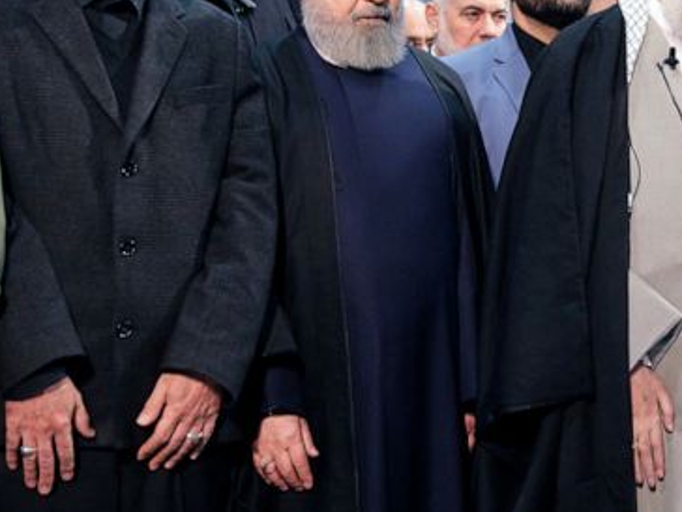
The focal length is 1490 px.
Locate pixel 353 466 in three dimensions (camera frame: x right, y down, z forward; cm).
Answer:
(2, 39, 278)

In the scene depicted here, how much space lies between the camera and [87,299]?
271 centimetres

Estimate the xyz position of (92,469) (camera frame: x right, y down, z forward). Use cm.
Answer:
(-42, 37, 266)

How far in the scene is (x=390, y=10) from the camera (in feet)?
10.1

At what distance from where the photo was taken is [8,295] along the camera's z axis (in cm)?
265

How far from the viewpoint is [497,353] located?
108 inches

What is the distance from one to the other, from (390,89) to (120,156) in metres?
0.61

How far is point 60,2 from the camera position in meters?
2.84

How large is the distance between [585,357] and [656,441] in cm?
20

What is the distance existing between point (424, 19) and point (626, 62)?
3.48 m

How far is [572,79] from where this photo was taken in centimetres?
288

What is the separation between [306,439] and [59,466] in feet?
1.42

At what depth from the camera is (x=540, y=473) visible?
9.00ft

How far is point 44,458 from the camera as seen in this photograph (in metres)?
2.62

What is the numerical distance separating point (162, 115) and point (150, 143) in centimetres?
6

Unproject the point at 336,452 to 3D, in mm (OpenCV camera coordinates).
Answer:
(-6, 362, 2792)

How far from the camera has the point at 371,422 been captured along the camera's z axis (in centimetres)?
287

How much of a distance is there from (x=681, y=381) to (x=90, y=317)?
1080 mm
